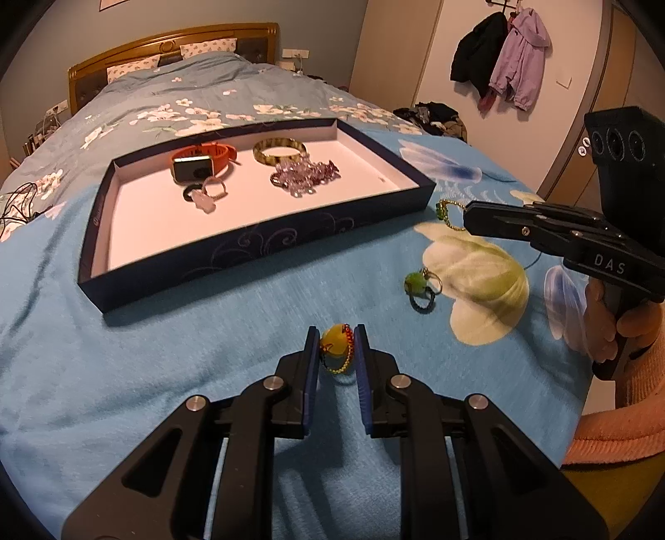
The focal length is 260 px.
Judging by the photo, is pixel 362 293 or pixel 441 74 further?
pixel 441 74

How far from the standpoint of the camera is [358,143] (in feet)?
0.973

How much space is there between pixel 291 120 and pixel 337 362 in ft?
0.951

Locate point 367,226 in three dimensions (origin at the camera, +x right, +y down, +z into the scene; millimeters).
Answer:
(27, -35, 210)

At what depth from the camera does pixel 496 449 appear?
44mm

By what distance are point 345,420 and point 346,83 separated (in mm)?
2883

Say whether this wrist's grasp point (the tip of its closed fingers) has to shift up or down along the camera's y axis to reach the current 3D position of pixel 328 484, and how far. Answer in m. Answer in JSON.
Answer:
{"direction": "down", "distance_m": 0.066}

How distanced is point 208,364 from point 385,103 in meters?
2.413

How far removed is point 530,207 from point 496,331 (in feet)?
0.306

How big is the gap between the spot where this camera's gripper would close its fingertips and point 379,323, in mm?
34

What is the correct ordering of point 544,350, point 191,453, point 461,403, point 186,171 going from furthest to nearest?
point 186,171 > point 544,350 > point 461,403 > point 191,453

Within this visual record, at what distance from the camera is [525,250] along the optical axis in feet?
0.784

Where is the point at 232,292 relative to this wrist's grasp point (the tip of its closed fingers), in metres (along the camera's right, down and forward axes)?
(-0.063, -0.020, 0.017)

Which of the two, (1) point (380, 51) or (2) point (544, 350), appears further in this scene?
(1) point (380, 51)

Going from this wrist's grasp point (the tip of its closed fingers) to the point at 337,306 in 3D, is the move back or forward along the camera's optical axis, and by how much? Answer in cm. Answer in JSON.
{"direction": "forward", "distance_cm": 2.5}

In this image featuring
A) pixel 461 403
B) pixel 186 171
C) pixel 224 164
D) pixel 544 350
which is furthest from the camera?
pixel 224 164

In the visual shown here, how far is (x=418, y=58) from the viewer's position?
1.416 metres

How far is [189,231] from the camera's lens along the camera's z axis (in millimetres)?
173

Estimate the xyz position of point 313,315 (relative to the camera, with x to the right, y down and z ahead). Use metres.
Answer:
(-0.013, 0.027, 0.148)

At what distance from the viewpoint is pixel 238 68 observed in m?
1.202

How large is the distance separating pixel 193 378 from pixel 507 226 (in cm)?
19.2

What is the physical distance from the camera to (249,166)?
24.4cm

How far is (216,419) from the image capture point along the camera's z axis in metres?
0.065

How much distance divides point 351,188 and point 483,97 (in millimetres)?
1591

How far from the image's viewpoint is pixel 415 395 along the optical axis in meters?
0.071

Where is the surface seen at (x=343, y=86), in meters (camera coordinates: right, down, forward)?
(0.090, -1.901, 2.188)

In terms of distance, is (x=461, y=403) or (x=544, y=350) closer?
(x=461, y=403)
